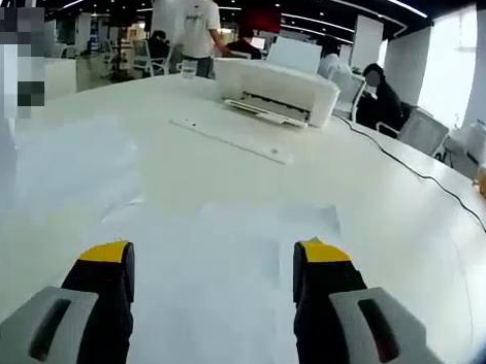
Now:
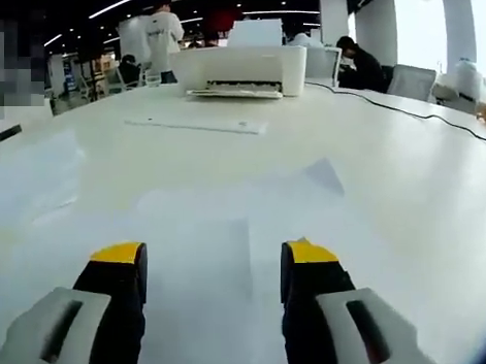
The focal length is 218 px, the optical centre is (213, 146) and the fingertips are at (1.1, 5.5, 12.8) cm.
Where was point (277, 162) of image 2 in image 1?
[297, 197]
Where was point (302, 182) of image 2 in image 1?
[314, 218]
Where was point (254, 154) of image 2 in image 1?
[281, 185]
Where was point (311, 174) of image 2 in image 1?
[320, 213]
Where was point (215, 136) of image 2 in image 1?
[251, 160]
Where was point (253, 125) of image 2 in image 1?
[282, 154]
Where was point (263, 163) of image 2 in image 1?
[288, 195]
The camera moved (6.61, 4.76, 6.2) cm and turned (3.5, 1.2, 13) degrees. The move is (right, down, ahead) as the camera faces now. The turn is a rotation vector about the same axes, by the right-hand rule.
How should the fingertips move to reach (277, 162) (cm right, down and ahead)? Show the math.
Match in image 1: (297, 197)
Lens distortion: too large to triangulate
Estimated depth ≈ 23.9 cm
Right of the camera ≈ 7.2 cm
Down from the camera ≈ 1.8 cm
Offset = (right, down, depth) - fingertips = (7.2, 1.8, 23.9) - (1.1, 5.5, 12.8) = (6.1, -3.7, 11.1) cm
Between the fingers? no
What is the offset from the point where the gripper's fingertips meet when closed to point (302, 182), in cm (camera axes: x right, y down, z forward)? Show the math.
Match in image 1: (314, 218)
Lens distortion: too large to triangulate
Estimated depth ≈ 19.7 cm
Right of the camera ≈ 8.7 cm
Down from the camera ≈ 3.4 cm
Offset = (right, down, depth) - fingertips = (8.7, 3.4, 19.7) - (1.1, 5.5, 12.8) = (7.6, -2.1, 6.9) cm
Between the fingers? no
